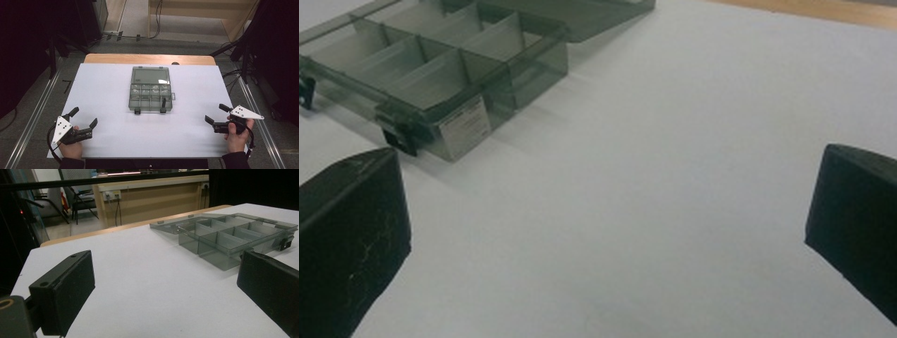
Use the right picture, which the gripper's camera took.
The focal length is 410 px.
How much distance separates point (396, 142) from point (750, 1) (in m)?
0.379

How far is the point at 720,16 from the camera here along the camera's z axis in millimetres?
378

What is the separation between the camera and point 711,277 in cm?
18.6

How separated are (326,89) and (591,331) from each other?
273 millimetres

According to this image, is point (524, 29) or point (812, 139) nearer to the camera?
point (812, 139)

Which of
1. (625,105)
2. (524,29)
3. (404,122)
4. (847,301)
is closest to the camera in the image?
(847,301)

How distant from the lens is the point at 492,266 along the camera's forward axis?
0.647ft

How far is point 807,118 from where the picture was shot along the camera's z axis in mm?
261

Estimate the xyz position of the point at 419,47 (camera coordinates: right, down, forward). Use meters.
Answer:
(-0.137, -0.094, 0.305)

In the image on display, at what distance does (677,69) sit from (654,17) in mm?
98

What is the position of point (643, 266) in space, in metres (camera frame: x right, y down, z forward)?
(0.021, 0.046, 0.192)

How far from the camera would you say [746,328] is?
168 millimetres

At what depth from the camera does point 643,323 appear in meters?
0.172

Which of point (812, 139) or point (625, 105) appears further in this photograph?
point (625, 105)

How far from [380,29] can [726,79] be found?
0.276m

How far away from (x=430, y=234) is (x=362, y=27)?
8.91 inches

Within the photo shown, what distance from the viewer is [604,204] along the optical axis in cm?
22.2

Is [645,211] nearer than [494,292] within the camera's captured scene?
No

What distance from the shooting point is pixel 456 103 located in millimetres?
235

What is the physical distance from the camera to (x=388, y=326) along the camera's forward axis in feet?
0.581

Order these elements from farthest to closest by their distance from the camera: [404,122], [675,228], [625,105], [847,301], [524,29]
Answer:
1. [524,29]
2. [625,105]
3. [404,122]
4. [675,228]
5. [847,301]

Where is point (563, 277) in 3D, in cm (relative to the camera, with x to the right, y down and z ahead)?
(-1.6, 5.1, 19.0)

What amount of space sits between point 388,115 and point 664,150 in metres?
0.170
